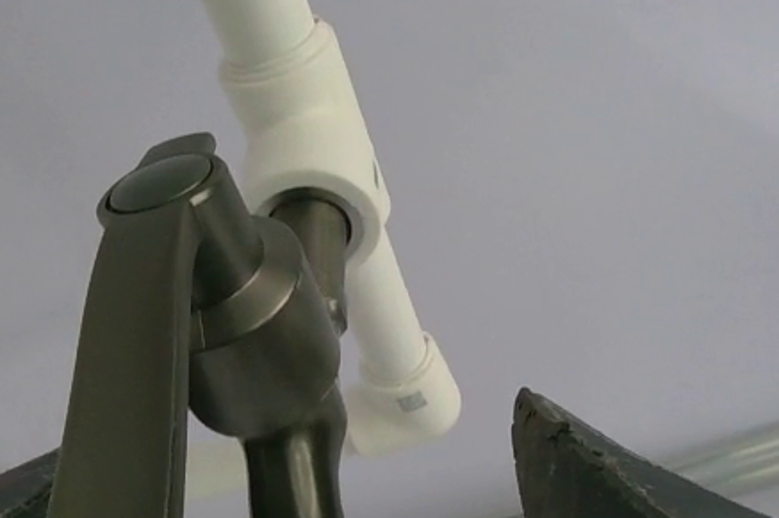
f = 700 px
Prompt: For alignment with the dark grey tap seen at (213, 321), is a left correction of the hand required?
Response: yes

